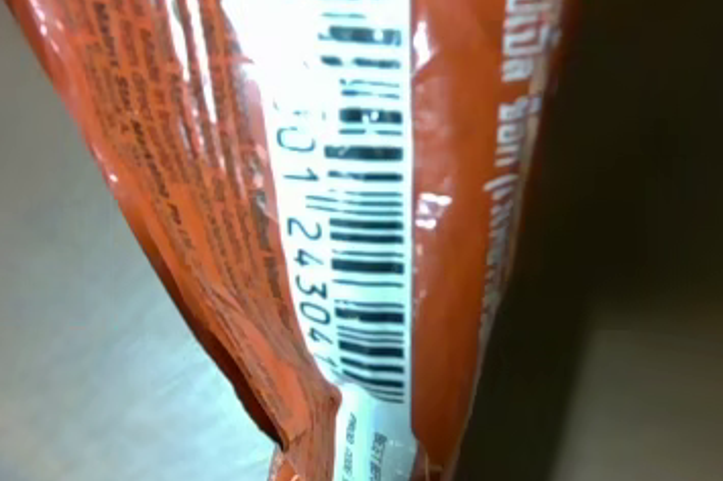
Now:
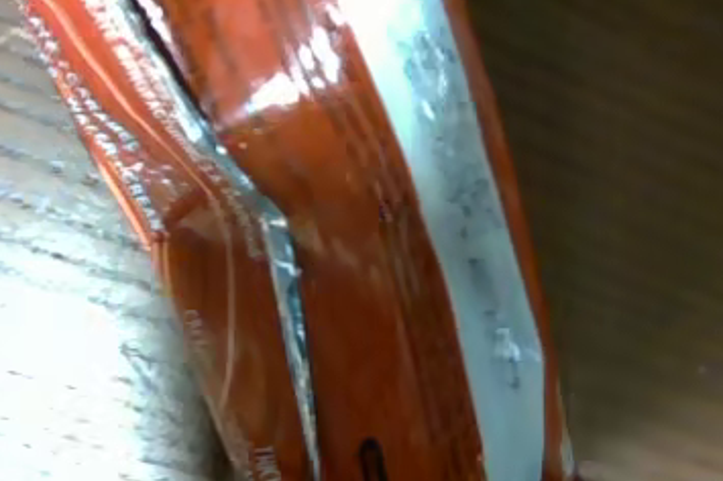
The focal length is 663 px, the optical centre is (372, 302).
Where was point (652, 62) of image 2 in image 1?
out of view
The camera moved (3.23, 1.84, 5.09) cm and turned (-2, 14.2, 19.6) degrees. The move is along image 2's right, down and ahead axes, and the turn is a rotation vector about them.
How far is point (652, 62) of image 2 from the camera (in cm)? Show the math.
In image 1: out of view, so can't triangulate
Depth by eye ≈ 8.8 cm
